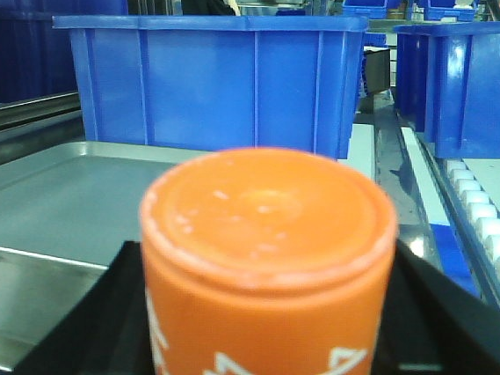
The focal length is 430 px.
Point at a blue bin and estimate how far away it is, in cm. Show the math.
Location: (212, 84)
Opposite edges: (77, 84), (356, 87)
Apparent span = sqrt((356 - 77)^2 + (87 - 84)^2) = 279 px
Physical span ≈ 33.5 cm
Distance from the camera = focal length * physical span / apparent span = 430 * 33.5 / 279 = 51.6 cm
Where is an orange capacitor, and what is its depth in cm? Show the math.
Location: (268, 244)
Opposite edges: (143, 261), (393, 261)
Apparent span = 393 - 143 = 250 px
Physical span ≈ 4.6 cm
Distance from the camera = focal length * physical span / apparent span = 430 * 4.6 / 250 = 7.9 cm
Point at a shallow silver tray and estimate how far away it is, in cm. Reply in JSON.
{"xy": [62, 191], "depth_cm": 42.9}
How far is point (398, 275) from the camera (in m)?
0.105
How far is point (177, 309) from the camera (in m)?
0.073
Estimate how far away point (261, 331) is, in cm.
6.8
